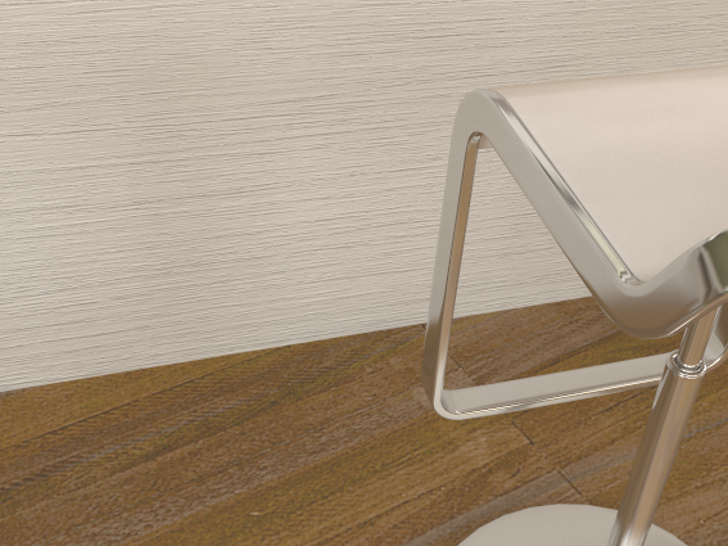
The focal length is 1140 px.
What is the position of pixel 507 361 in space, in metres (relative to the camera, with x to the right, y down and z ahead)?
(0.23, 0.14, 1.81)

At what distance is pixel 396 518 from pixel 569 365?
43cm

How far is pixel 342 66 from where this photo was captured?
151cm

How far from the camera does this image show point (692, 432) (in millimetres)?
1716

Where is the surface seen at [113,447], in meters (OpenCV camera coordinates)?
(-0.35, 0.25, 1.62)

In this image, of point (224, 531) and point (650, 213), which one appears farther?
point (224, 531)

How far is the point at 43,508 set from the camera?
1.54 meters

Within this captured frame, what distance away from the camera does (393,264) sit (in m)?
1.77

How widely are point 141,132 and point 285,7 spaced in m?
0.25

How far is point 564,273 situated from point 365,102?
1.73 ft

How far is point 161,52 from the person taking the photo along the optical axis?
4.67 feet

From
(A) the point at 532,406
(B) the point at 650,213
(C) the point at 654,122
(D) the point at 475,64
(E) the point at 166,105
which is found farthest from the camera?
(D) the point at 475,64

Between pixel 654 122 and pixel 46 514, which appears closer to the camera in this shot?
pixel 654 122

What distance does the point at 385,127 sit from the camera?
62.8 inches

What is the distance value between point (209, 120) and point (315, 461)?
50 cm

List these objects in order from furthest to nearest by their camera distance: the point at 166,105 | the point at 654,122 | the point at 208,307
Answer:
the point at 208,307 → the point at 166,105 → the point at 654,122

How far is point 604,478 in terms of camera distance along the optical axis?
64.3 inches

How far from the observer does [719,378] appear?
1.81 meters

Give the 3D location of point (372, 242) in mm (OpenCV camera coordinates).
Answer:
(14, -47, 1724)

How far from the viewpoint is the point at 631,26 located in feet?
5.28

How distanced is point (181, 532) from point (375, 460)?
29cm

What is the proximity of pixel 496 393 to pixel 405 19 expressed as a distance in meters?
0.51
